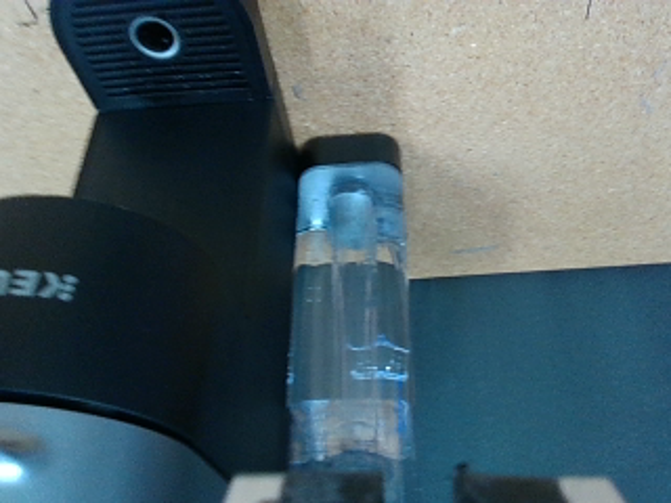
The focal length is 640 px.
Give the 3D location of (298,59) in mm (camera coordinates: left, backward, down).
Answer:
(32, -427, -127)

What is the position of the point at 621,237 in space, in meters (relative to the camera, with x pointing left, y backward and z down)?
(-0.250, -0.585, -0.011)

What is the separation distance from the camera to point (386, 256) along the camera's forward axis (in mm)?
450

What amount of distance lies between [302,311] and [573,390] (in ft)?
0.93

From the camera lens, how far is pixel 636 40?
41.1 cm

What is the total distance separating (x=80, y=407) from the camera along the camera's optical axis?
206 millimetres

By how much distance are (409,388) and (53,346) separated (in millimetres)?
247

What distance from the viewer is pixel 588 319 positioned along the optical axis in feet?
1.98

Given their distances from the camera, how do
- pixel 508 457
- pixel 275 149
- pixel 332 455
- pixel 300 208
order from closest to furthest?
pixel 332 455
pixel 275 149
pixel 300 208
pixel 508 457

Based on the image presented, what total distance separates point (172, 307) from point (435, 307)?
0.42 meters

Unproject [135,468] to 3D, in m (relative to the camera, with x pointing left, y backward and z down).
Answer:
(0.068, -0.210, 0.071)

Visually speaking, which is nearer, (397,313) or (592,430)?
(397,313)

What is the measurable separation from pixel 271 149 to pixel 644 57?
251mm

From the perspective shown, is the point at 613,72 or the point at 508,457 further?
the point at 508,457

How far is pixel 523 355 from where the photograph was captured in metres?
0.59

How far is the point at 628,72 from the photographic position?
43.2cm

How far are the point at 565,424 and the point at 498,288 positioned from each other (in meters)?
0.14

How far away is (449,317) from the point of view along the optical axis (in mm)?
622

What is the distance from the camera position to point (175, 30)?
37.5cm

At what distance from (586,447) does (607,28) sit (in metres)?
0.34

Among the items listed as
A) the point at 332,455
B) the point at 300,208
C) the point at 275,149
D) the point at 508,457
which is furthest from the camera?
the point at 508,457

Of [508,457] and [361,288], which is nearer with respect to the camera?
[361,288]

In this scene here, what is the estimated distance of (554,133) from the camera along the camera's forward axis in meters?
0.48
